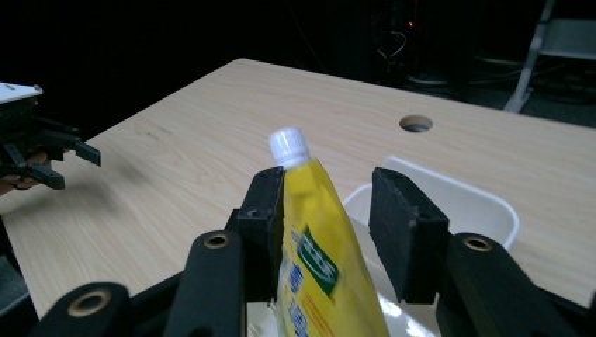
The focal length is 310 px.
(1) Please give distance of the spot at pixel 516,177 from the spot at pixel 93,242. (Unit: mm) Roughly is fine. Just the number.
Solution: 552
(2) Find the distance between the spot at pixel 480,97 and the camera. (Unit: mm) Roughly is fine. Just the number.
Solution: 1650
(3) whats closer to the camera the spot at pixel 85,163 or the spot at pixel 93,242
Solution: spot at pixel 93,242
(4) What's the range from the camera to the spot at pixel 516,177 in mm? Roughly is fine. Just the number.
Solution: 361
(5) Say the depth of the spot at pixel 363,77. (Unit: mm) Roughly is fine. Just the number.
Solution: 1591
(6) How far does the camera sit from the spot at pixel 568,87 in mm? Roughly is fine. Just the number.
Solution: 1556
